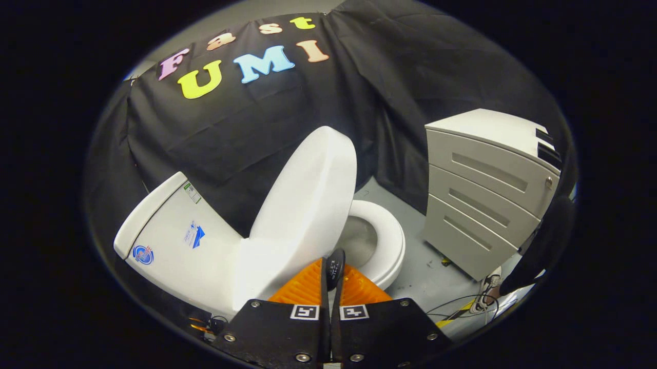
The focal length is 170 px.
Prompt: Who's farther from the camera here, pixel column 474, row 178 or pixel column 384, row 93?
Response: pixel column 384, row 93

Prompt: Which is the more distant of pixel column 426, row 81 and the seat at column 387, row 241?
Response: pixel column 426, row 81

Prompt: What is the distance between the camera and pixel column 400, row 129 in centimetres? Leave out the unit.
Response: 95.8

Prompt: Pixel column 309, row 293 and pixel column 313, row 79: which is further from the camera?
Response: pixel column 313, row 79

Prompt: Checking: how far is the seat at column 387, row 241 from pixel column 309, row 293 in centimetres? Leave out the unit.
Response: 29.5

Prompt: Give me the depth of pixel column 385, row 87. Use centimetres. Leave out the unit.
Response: 82.2

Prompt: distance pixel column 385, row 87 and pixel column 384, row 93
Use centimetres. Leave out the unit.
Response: 4.4

